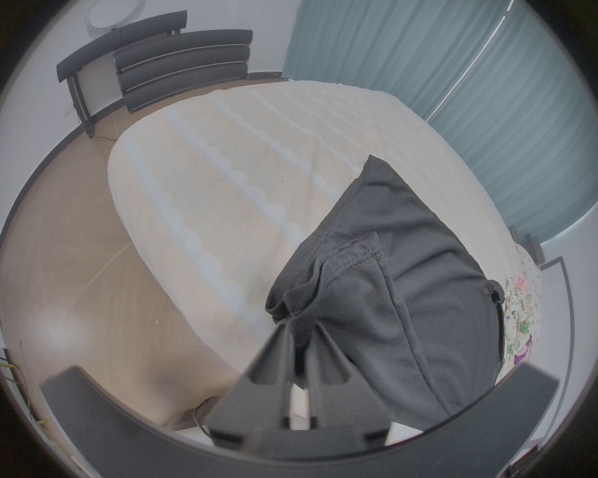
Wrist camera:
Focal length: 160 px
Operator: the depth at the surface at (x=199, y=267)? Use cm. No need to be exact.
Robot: 12
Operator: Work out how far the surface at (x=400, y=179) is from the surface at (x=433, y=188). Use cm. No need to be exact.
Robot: 16
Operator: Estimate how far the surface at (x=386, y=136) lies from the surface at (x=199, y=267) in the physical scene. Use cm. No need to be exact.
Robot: 47
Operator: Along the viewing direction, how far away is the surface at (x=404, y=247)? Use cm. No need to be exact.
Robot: 17
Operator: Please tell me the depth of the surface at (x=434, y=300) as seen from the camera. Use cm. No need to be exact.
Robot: 16
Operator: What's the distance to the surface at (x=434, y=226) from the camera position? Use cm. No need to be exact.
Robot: 20
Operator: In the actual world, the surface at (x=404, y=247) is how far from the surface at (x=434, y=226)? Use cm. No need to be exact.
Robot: 10
